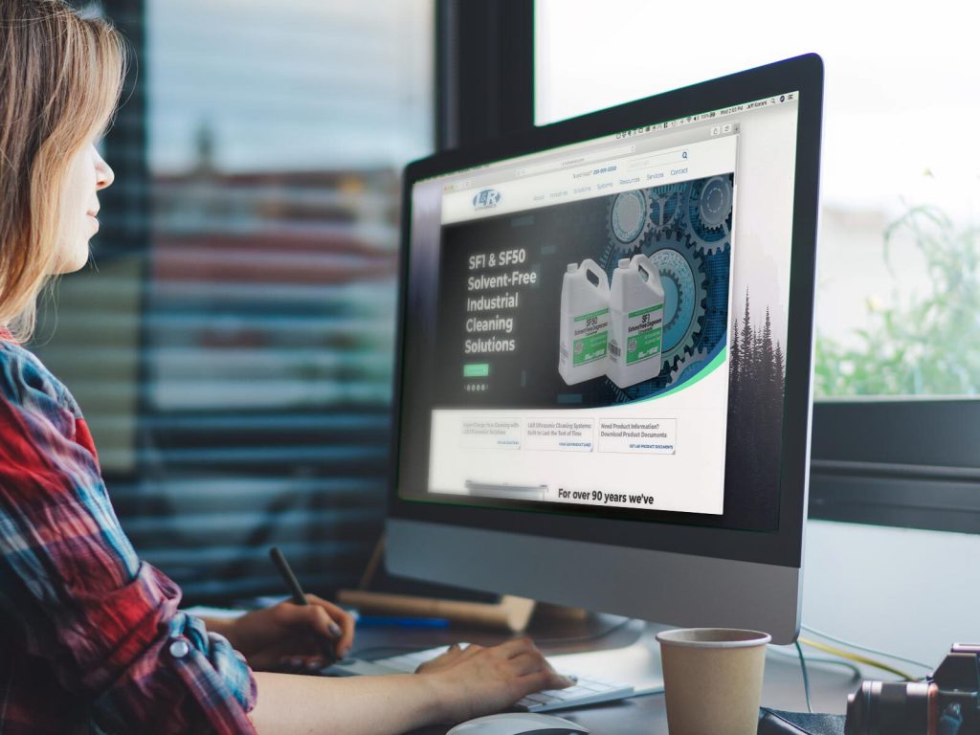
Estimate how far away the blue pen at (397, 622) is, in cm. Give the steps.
Edges: (356, 621), (449, 624)
Real span across the line of sight ≈ 12.5 cm
Span in the image = √((449 − 356)² + (624 − 621)²) = 93 px
Focal length ≈ 930 px
Distance = focal length × real span ÷ span in the image = 930 × 12.5 ÷ 93 = 125.0 cm
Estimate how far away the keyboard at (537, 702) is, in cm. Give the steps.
Edges: (325, 671), (634, 694)
Real span across the line of sight ≈ 29.1 cm
Span in the image = √((634 − 325)² + (694 − 671)²) = 310 px
Distance = focal length × real span ÷ span in the image = 930 × 29.1 ÷ 310 = 87.3 cm
